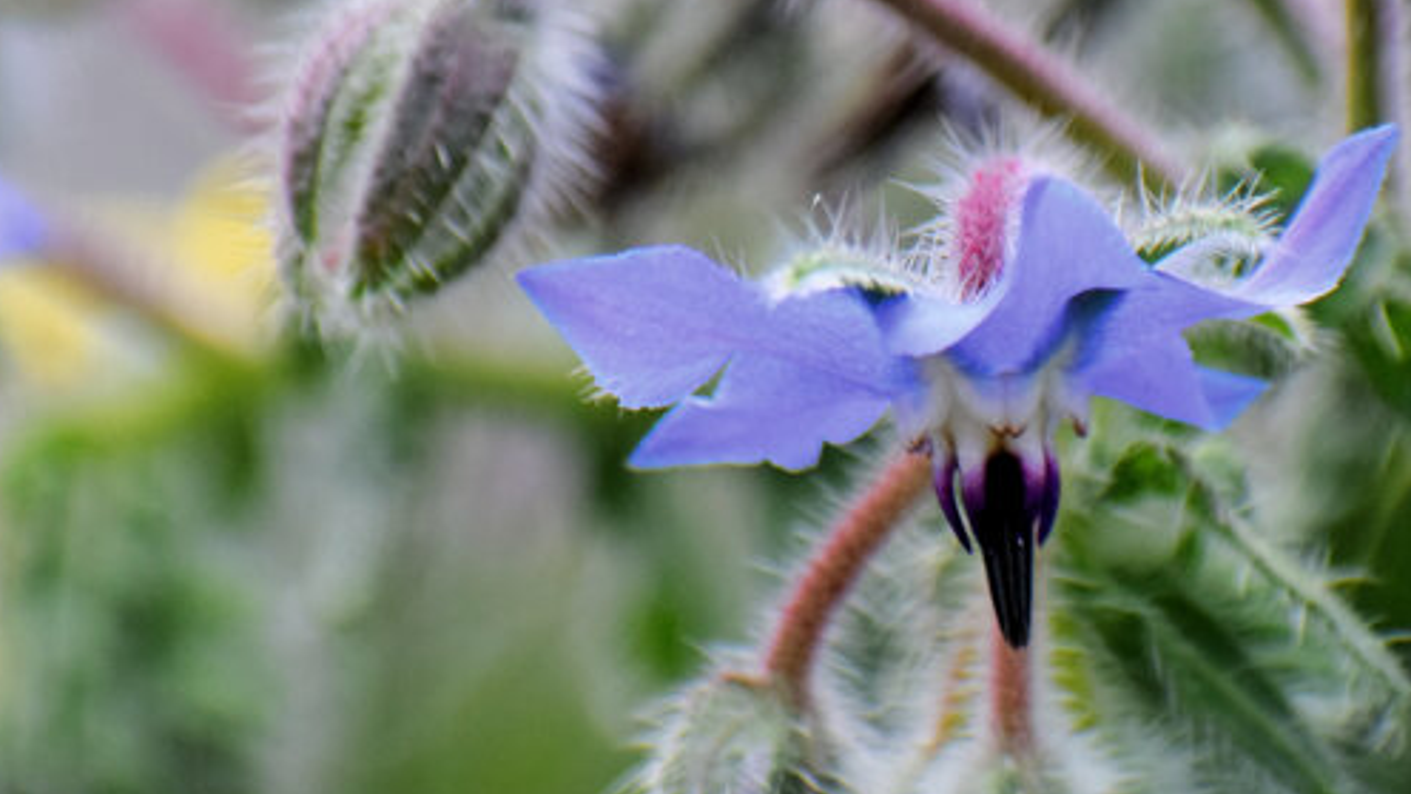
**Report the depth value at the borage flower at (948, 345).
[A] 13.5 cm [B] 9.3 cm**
A

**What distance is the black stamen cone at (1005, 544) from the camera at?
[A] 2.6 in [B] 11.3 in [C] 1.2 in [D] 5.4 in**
D

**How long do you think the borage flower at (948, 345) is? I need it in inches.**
0.9 in

